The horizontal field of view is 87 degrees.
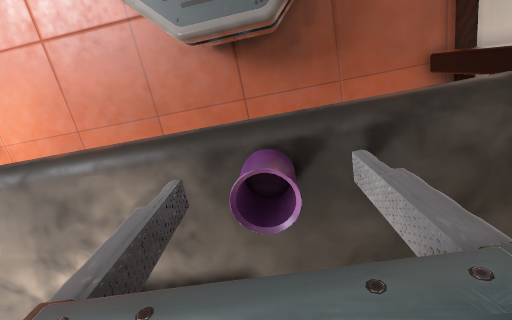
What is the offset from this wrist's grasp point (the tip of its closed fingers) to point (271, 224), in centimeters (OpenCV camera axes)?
(0.2, 3.0, -1.8)

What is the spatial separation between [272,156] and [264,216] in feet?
0.15

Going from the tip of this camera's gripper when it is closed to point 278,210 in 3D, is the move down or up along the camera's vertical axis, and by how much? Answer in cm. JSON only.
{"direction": "down", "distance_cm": 2.3}

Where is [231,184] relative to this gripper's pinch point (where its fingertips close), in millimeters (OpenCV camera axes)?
(-29, 5, 24)

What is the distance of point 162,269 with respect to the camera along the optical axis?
0.873ft

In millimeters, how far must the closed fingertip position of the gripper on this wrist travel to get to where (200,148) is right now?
62

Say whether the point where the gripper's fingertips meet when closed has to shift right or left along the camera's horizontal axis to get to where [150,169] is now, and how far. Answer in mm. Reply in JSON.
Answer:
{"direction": "left", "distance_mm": 99}

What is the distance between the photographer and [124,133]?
100.3 centimetres

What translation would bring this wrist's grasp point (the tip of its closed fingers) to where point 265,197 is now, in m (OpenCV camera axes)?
(-0.001, 0.016, 0.022)

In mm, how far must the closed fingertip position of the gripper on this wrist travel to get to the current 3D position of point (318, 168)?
45

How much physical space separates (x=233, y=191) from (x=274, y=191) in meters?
0.06

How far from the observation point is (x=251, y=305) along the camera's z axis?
2.63 inches

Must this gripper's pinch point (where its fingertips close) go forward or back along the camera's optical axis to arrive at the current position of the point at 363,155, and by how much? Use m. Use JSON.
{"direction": "back", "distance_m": 0.023}

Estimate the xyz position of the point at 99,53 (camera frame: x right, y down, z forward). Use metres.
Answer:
(-0.528, -0.360, 0.918)

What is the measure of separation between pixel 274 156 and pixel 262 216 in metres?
0.04

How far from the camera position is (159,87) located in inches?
36.96

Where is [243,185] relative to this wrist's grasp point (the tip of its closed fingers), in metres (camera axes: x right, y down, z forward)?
(-0.019, 0.005, 0.010)

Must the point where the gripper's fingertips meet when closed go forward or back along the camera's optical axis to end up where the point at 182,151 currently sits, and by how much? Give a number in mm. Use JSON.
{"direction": "forward", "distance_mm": 20}

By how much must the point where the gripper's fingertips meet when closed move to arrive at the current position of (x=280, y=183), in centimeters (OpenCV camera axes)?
(1.2, 0.4, 1.7)

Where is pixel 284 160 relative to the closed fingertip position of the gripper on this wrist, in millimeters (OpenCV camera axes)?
(13, -15, -4)
